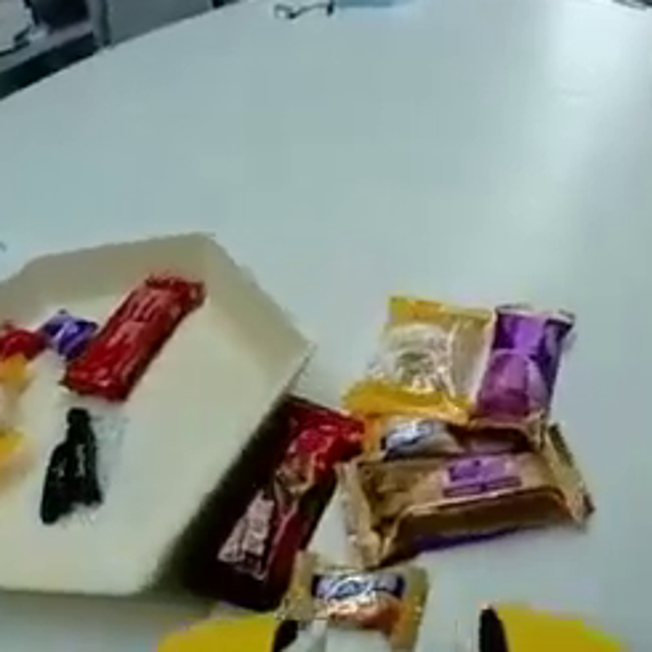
<question>If the robot must leave behind whichever item appears nearer the top of the photo, which of the purple sweet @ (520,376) or the brown snack packet @ (408,504) does it take?
a: the purple sweet b: the brown snack packet</question>
<answer>b</answer>
<question>If this shot were printed on clear film and looked at from the front, would the purple sweet appear on the left or right of the brown snack packet @ (408,504)?
a: right b: left</question>
<answer>a</answer>
<question>In the camera's image, would moving the brown snack packet @ (408,504) straight to the left head it toward the purple sweet?
a: no b: yes</question>
<answer>a</answer>
<question>A puck slides from the yellow-wrapped snack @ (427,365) horizontally toward the left border of the image. Will it go over the image's central vertical line?
a: yes b: no</question>
<answer>a</answer>
<question>If this photo were flipped horizontally, which side would the yellow-wrapped snack be on, right or left?
a: left b: right</question>
<answer>a</answer>
<question>Suppose a haze effect is added that grows stronger toward the bottom of the picture; which of the brown snack packet @ (408,504) or the yellow-wrapped snack looks hazier?
a: the yellow-wrapped snack b: the brown snack packet</question>
<answer>b</answer>
